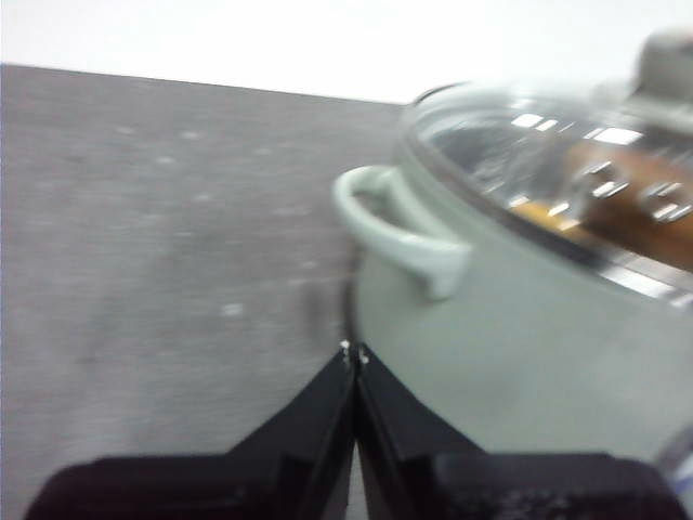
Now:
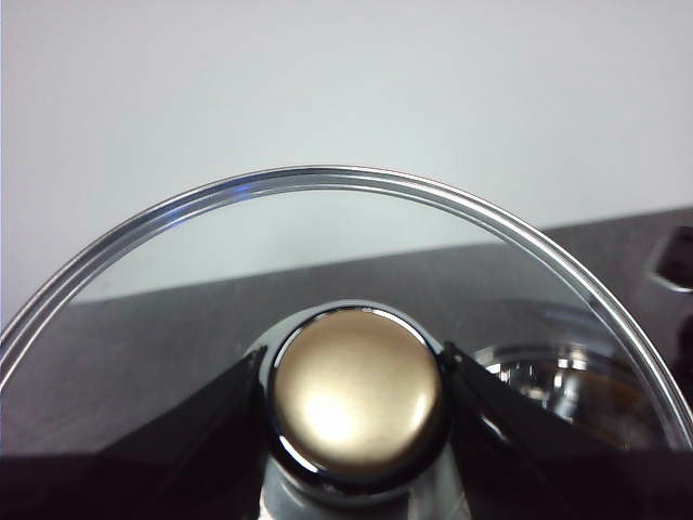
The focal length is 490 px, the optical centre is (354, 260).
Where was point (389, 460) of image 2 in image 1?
moved
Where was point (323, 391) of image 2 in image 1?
moved
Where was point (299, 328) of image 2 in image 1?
moved
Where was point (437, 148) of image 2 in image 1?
out of view
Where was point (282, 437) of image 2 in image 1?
moved
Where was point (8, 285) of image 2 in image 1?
out of view
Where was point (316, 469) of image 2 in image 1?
moved
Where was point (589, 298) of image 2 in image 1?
moved
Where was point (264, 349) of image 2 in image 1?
on the gripper
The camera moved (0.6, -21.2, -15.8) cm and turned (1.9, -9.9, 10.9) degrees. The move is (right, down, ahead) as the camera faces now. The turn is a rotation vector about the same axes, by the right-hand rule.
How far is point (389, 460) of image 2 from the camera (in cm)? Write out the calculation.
Match in image 1: it moved, so can't triangulate
Estimated depth ≈ 9.3 cm
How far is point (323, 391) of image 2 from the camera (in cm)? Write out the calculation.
Match in image 1: it moved, so can't triangulate
Estimated depth ≈ 9.8 cm
